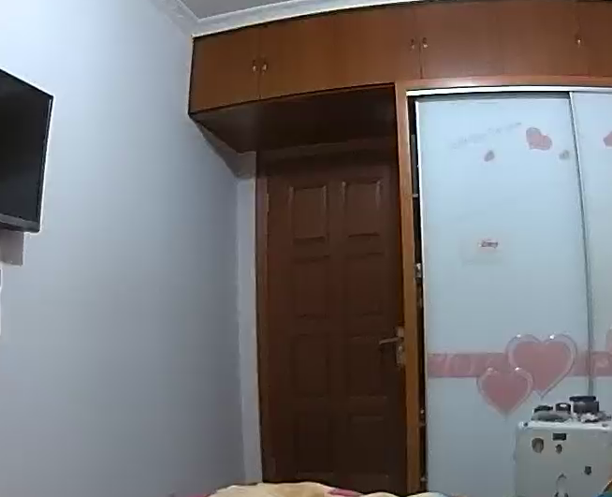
the spot at (587, 395) depth	6.1 ft.
the spot at (21, 282) depth	5.3 ft.
the spot at (223, 88) depth	9.0 ft.
the spot at (483, 182) depth	7.7 ft.
the spot at (110, 312) depth	6.8 ft.
the spot at (228, 287) depth	10.2 ft.
range the spot at (476, 292) to the spot at (483, 182)	1.5 ft.
the spot at (476, 292) depth estimate	7.5 ft.
